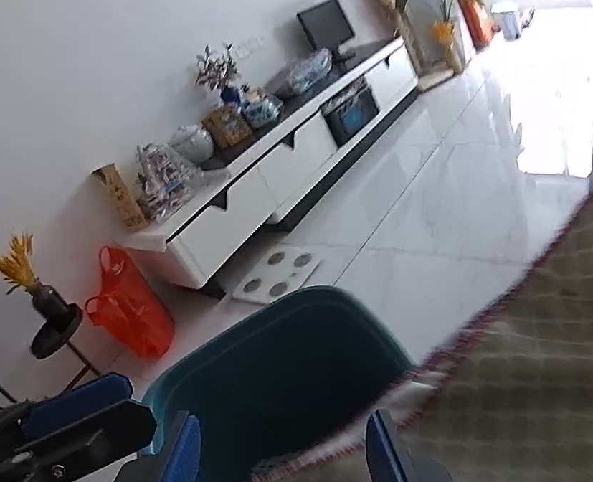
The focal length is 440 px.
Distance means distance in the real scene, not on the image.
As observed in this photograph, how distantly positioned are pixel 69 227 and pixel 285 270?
79.8 cm

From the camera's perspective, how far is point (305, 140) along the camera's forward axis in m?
1.814

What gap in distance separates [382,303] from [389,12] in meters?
2.134

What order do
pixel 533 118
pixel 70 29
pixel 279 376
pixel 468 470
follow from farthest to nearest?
pixel 533 118 > pixel 70 29 > pixel 279 376 > pixel 468 470

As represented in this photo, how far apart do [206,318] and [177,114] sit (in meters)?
0.856

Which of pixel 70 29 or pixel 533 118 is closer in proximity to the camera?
pixel 70 29

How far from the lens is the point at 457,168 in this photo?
1.693 m

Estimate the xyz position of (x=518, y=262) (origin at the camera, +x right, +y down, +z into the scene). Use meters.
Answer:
(0.631, 0.043, 1.143)

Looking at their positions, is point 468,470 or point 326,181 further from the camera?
point 326,181

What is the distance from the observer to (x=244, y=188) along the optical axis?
1.603 metres

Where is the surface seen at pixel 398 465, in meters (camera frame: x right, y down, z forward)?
(0.022, 0.047, 0.083)

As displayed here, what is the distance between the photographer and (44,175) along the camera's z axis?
53.64 inches

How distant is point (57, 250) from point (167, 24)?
3.425ft

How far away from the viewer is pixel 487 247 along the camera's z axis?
1.246 m

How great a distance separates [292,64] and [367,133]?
0.538 metres

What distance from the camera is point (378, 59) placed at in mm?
2186

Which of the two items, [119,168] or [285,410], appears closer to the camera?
[285,410]

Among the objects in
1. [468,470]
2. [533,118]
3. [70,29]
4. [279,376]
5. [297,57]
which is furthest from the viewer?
[297,57]

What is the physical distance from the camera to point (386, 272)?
133.9cm

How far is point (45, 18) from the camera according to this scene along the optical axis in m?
1.308

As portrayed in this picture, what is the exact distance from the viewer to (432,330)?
42.34 inches

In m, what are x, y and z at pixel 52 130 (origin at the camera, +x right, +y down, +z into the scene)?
(-0.857, -0.425, 1.373)

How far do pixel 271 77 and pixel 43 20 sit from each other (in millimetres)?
1126
